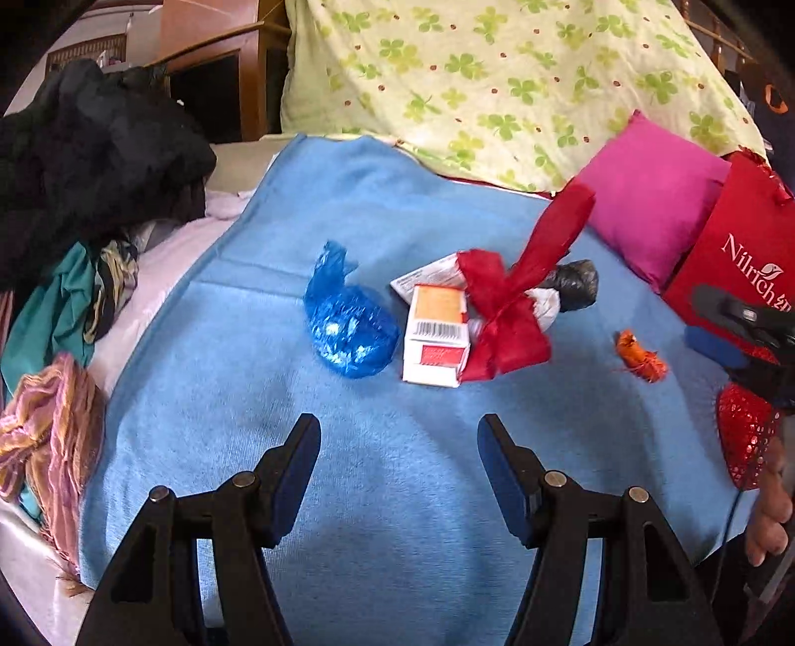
will need to grip the blue wrapper, how wide is it
In inches, please. Number only. Answer: 2.1
I need to know which is nearer the camera, the blue blanket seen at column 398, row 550 or the pink cushion. Answer: blue blanket
How much distance separates the camera from the blue wrapper in inches? Number only. Answer: 8.3
